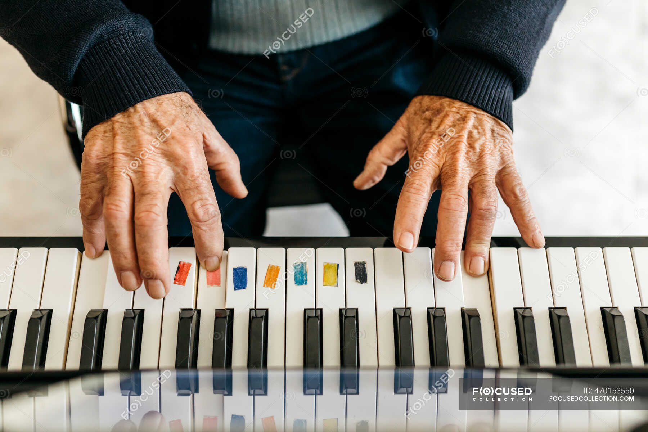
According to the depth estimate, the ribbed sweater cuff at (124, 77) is 42 cm from the camera.
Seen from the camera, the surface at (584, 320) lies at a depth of 40 cm.
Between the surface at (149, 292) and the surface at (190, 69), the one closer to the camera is the surface at (149, 292).
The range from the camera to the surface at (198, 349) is 38 cm.
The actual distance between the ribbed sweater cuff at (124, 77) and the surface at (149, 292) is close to 18 cm.
